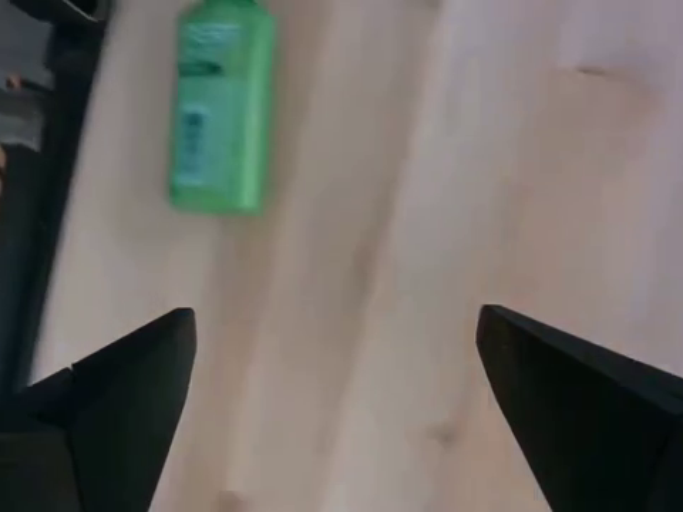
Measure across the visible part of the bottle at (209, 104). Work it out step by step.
Real size ~ 3.6 cm
Edge pixels: (174, 103), (270, 108)
Size in the image = sqrt((270 - 174)**2 + (108 - 103)**2) = 96 px
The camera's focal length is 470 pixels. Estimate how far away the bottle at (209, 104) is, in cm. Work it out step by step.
Depth = focal length * real size / size in the image = 470 * 3.6 / 96 = 17.6 cm
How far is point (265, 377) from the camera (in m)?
0.19
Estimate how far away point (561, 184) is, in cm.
17.8
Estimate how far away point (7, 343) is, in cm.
20.3
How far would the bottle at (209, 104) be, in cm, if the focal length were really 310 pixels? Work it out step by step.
Depth = focal length * real size / size in the image = 310 * 3.6 / 96 = 11.6 cm
